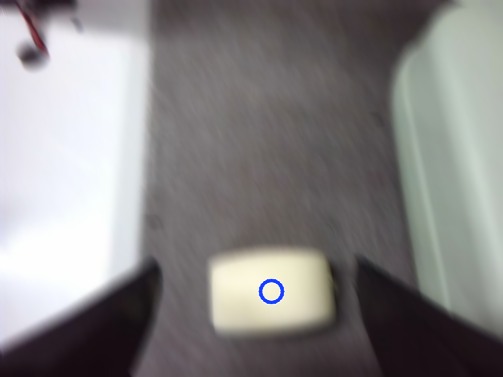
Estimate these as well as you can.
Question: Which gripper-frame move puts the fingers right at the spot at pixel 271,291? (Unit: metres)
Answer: Right: 0.005 m, down: 0.031 m, forward: 0.030 m

